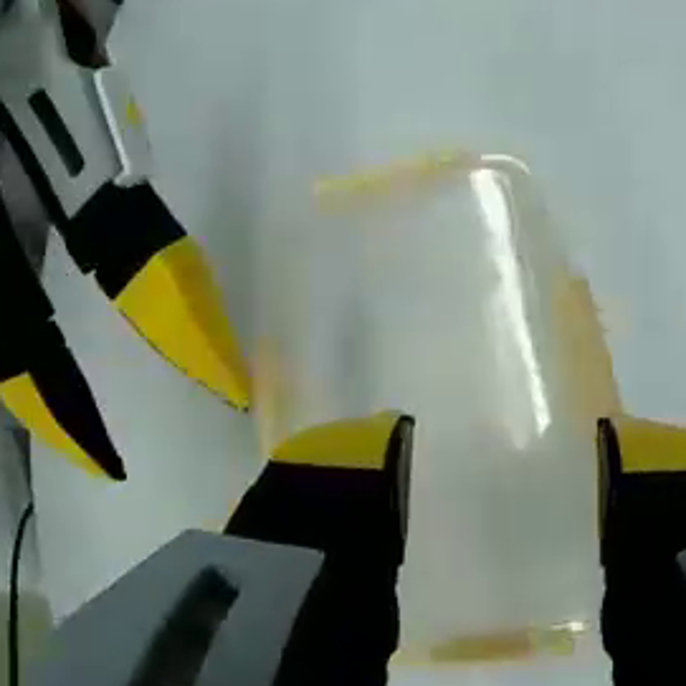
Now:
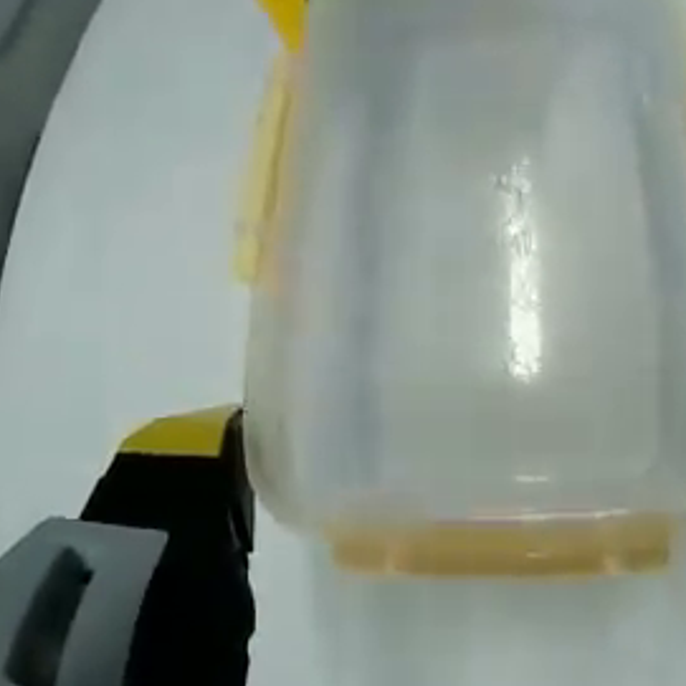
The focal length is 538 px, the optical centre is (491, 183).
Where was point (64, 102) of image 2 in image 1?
hidden
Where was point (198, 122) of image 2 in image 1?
[165, 137]
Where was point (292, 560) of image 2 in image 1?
hidden
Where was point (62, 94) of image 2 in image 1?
hidden
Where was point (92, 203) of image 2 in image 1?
hidden
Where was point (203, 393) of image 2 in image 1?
hidden
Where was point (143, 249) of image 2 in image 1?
hidden
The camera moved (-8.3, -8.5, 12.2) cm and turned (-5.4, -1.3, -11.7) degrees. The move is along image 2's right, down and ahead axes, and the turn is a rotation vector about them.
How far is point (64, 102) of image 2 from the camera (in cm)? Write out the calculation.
Same point in image 1: hidden, so can't triangulate
Estimated depth: about 23.4 cm
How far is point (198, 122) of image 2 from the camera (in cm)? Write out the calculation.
Same point in image 1: (165, 137)
Lens distortion: too large to triangulate
Estimated depth: about 21.6 cm
